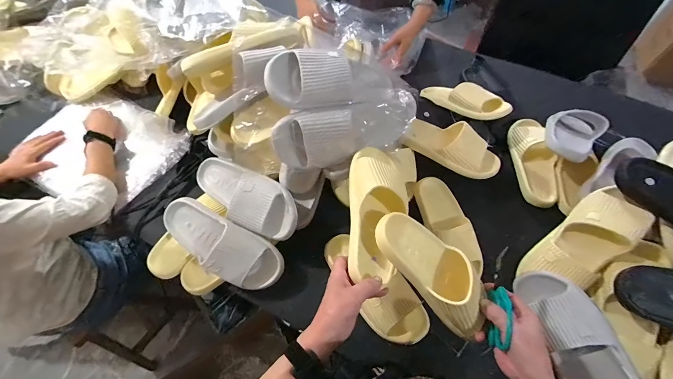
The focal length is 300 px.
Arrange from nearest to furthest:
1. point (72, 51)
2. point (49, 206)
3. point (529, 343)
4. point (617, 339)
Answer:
1. point (529, 343)
2. point (617, 339)
3. point (49, 206)
4. point (72, 51)

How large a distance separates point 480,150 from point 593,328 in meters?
0.384

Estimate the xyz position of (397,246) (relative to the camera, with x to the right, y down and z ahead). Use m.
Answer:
(0.089, 0.083, 0.436)

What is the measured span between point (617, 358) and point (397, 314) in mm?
344

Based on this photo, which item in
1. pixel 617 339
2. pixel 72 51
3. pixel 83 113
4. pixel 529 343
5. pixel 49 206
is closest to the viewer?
pixel 529 343

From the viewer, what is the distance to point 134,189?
74.4 cm

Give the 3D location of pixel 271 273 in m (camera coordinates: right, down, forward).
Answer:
(-0.129, 0.165, 0.593)

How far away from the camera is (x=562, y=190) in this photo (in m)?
0.716

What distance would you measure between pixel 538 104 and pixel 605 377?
852 millimetres

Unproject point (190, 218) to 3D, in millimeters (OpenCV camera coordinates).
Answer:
(-299, 60, 618)

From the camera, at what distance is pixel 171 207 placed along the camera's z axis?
612 mm

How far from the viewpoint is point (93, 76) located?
838 mm

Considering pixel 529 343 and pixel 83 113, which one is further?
pixel 83 113

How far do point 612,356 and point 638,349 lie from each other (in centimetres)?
7.9

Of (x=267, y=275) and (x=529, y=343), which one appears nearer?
(x=529, y=343)

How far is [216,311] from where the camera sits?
105.9 cm

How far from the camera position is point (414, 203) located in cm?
71.0

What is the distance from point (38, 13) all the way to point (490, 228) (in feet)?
4.744

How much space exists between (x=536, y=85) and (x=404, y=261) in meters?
0.934

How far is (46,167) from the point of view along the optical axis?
786 mm

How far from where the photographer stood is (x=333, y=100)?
505 millimetres

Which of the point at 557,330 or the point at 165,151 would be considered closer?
the point at 557,330

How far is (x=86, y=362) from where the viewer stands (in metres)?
1.288
